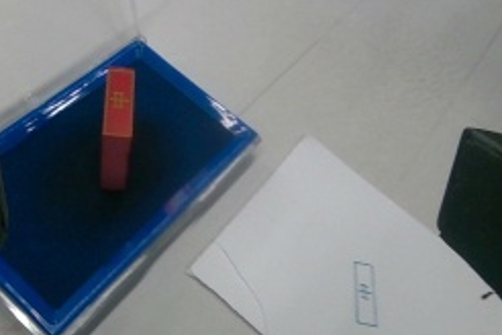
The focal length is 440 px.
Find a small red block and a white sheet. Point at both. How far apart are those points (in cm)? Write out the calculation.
Small red block: at (117, 127), depth ≈ 16.0 cm
White sheet: at (372, 325), depth ≈ 20.3 cm
Gap in the image plane ≈ 14.0 cm
Depth gap = 20.3 - 16.0 = 4.3 cm
Distance = √(gap in the image plane² + depth gap²) = √(14.0² + 4.3²) = 14.6 cm
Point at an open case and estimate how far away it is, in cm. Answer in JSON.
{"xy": [66, 244], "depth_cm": 17.8}
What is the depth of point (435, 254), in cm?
22.9
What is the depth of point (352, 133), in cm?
25.8
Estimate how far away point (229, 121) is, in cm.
22.3
